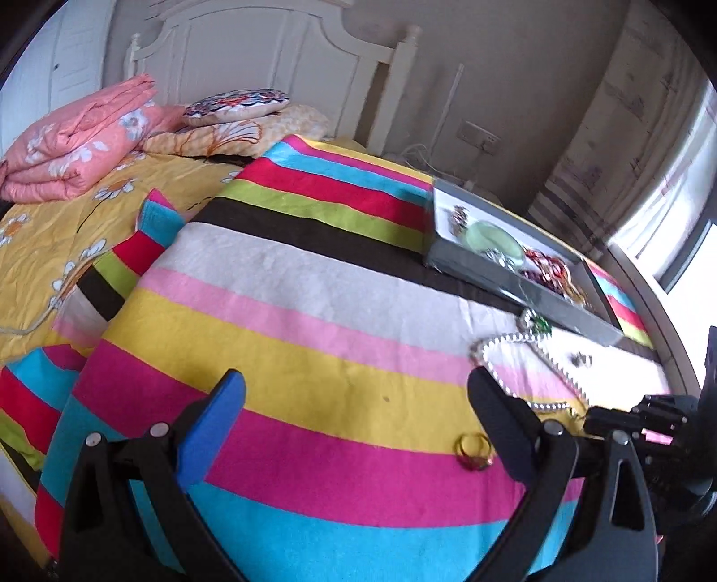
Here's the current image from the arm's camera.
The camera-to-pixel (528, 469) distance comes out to 59 millimeters.
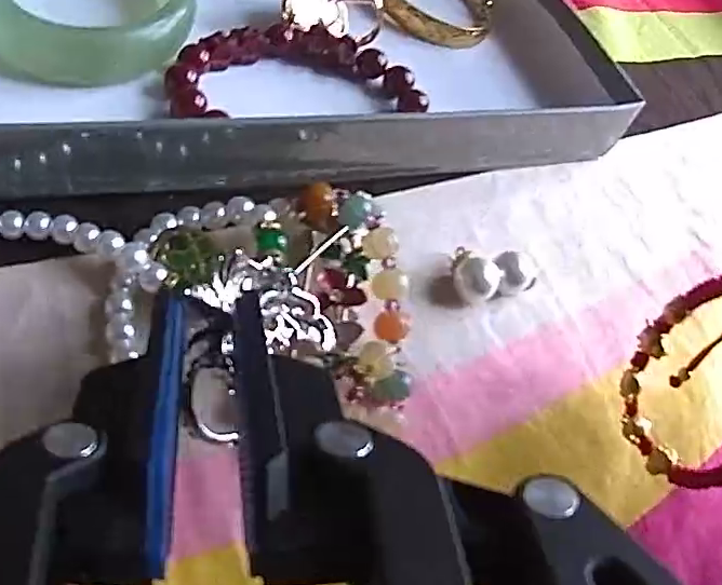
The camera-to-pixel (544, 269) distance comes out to 222 millimeters.
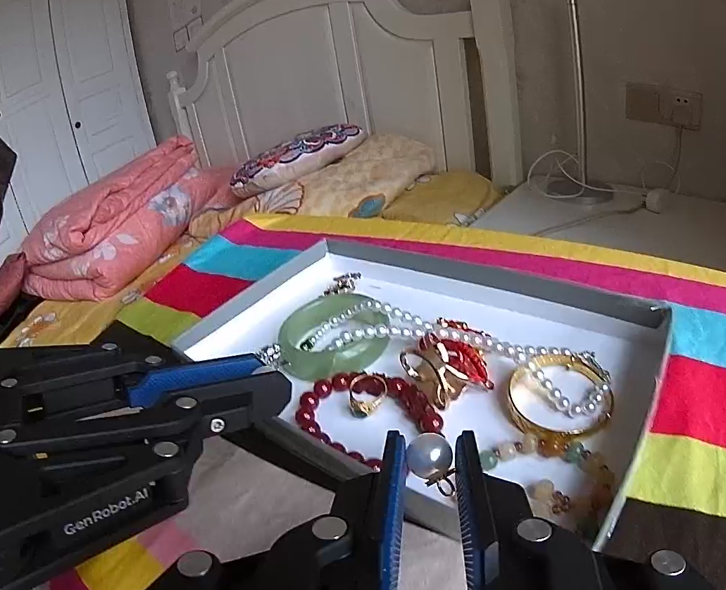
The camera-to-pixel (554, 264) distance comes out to 335 millimeters.
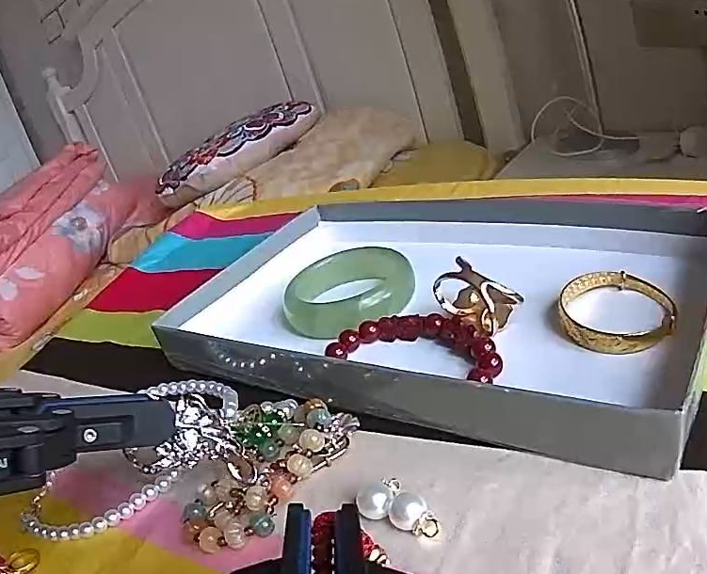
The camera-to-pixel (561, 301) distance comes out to 267 millimeters.
